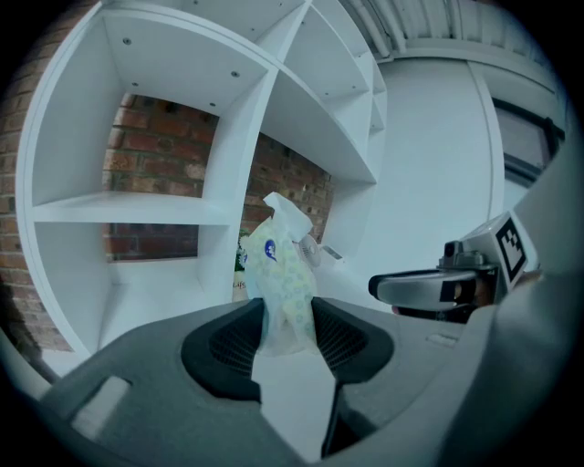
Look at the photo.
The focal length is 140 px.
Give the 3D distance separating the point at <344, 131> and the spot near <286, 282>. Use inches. 15.5 inches
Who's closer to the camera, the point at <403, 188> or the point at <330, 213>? the point at <403, 188>
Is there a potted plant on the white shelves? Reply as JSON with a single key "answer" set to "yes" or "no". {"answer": "no"}
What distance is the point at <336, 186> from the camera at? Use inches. 31.7 inches
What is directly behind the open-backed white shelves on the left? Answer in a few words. A brick wall
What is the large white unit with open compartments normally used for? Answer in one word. Storage
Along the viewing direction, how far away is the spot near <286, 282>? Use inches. 3.8 inches
